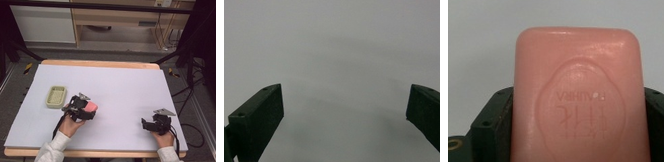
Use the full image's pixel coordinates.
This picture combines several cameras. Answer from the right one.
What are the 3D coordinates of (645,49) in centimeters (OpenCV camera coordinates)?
(8.1, -2.9, 20.1)

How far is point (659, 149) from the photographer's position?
7.8 centimetres

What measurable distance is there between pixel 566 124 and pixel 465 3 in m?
0.176

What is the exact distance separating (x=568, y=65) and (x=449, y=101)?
0.407ft

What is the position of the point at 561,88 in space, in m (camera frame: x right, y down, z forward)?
(0.002, 0.003, 0.080)

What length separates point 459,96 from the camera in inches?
6.70

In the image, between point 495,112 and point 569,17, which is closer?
point 495,112

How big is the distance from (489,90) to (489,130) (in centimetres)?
11.3

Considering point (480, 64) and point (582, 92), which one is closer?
point (582, 92)

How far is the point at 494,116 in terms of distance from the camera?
7.3 centimetres

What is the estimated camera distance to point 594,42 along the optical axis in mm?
86

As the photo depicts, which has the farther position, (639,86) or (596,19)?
(596,19)

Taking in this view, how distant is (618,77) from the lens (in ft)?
0.272

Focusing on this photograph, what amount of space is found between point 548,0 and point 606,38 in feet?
0.464

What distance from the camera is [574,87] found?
8.0 centimetres

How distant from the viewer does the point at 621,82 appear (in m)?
0.083

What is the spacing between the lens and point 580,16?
20.8 centimetres
